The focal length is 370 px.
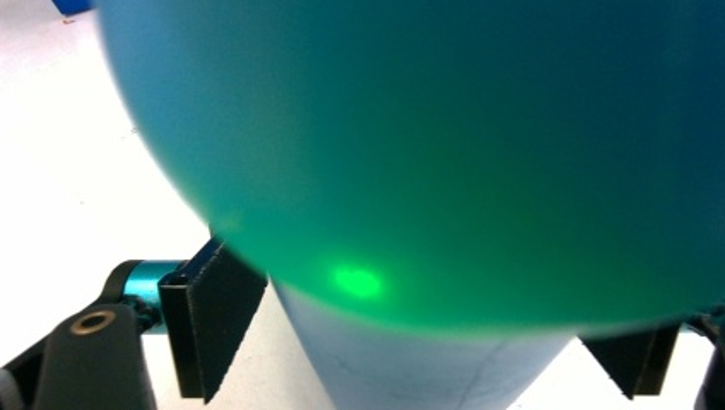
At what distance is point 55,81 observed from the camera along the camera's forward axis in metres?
0.287

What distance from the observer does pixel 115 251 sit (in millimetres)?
195

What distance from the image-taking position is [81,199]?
0.713ft

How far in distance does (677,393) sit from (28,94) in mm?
429

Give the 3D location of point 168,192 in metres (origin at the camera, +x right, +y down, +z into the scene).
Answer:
(-0.114, -0.007, 0.218)

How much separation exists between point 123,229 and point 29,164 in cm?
9.5

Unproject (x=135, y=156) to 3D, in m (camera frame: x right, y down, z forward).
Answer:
(-0.144, -0.031, 0.236)

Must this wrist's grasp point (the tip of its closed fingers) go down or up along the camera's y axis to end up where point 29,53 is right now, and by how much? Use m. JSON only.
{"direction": "up", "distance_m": 0.133}

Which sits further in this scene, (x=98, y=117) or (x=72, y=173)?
(x=98, y=117)

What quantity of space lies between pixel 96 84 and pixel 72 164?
85 millimetres

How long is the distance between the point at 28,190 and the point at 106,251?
0.079m

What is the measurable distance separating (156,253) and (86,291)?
0.117 ft

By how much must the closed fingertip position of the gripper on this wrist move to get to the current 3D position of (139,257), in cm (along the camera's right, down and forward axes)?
(-12.5, 2.1, 8.1)

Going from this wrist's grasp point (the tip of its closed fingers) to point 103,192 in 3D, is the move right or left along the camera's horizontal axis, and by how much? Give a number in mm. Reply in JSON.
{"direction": "left", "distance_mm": 163}

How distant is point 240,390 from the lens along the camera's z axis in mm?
154

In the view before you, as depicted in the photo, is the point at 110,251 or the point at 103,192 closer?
the point at 110,251

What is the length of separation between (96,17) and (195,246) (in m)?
0.290

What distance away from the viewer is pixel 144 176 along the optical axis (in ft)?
0.740

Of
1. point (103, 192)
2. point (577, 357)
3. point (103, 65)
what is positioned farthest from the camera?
point (103, 65)

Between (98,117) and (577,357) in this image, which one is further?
(98,117)

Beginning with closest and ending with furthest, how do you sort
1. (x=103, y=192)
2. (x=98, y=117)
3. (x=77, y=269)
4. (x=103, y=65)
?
(x=77, y=269)
(x=103, y=192)
(x=98, y=117)
(x=103, y=65)

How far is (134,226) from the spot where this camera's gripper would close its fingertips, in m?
0.164

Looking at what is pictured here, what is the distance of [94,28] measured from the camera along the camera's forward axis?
33.1 cm

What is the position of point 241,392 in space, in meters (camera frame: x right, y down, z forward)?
(-0.050, 0.078, 0.153)

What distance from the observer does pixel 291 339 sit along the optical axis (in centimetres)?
16.5

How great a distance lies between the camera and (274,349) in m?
0.163

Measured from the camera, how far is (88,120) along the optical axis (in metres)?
0.258
